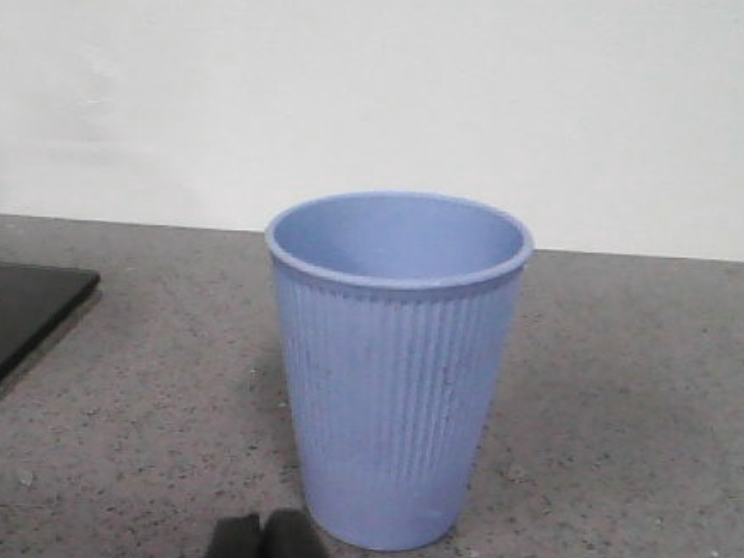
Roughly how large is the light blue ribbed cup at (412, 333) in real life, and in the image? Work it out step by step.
True size ≈ 12.1 cm
Opposite edges: (392, 191), (441, 534)
Size in the image = √((441 − 392)² + (534 − 191)²) = 346 px
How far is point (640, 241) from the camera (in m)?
0.512
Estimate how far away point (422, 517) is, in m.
0.280
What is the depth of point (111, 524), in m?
0.303
